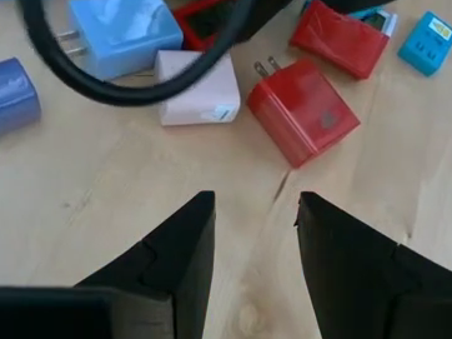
Check whether the width of the red plug at <304, 114> is under 0.08 m. Return a boolean.
=> true
Where along the depth axis is the red plug at <304, 114>, counting from the camera?
=> The camera is separated from the red plug at <304, 114> by 0.241 m.
